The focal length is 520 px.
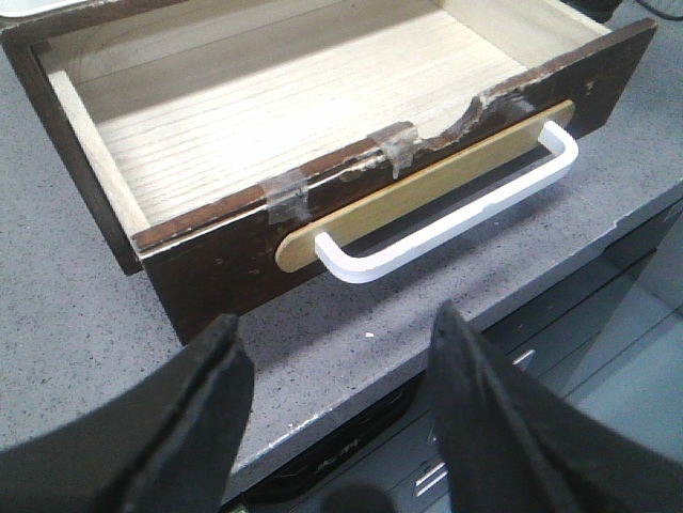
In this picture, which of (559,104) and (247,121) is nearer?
(559,104)

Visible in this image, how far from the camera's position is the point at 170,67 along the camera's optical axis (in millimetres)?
407

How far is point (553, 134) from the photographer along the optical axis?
0.305 metres

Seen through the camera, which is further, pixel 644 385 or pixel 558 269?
pixel 644 385

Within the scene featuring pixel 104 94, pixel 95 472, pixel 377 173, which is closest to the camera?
pixel 95 472

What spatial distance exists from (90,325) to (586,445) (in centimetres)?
39.7

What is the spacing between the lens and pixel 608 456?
0.067 m

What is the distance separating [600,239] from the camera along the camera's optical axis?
44.3cm

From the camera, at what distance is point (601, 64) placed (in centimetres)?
30.3

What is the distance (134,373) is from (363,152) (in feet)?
0.793

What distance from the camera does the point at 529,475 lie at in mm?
74

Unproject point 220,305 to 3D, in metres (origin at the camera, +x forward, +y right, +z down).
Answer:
(0.255, -0.059, 0.035)

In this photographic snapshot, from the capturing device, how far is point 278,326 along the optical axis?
0.394 m

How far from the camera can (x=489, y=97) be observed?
0.882 ft

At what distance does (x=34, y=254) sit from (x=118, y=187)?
248 millimetres

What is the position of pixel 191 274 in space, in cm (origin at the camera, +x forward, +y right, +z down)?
(22.8, -6.5, 1.8)

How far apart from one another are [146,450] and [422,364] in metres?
0.349

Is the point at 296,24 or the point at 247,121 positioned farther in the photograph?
the point at 296,24

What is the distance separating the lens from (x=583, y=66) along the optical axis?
0.294m

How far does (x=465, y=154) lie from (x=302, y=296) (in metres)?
0.187

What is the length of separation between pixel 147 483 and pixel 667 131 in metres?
0.587

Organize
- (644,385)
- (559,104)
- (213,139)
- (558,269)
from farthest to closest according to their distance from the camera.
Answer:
(644,385) > (558,269) > (213,139) > (559,104)

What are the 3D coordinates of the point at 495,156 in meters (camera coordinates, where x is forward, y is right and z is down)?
(0.299, 0.087, -0.043)
